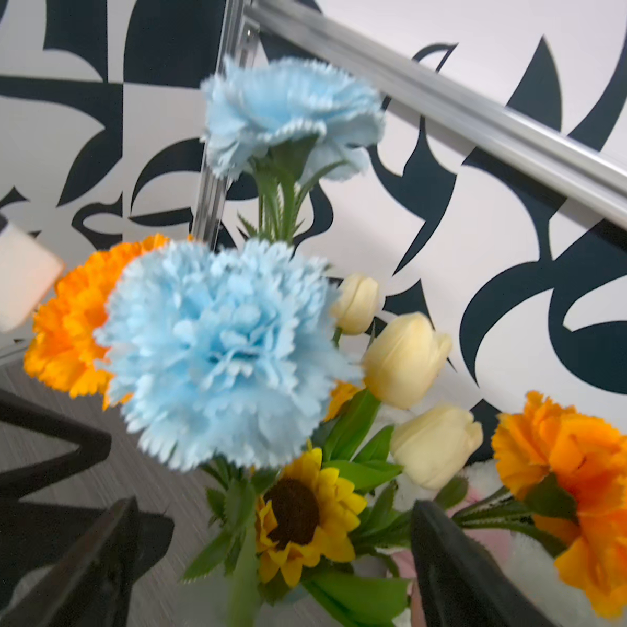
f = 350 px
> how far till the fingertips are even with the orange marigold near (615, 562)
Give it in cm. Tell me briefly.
Something like 1.0 centimeters.
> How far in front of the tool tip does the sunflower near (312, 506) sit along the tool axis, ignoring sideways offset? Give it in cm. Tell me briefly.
6.4 centimeters along the approach axis.
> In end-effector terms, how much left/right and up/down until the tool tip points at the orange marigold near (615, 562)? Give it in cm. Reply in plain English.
11.0 centimeters to the right and 3.6 centimeters down to line up with the orange marigold near (615, 562).
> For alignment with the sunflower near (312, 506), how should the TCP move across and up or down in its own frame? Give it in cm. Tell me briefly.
Move 1.0 centimeters to the right and 8.2 centimeters down.
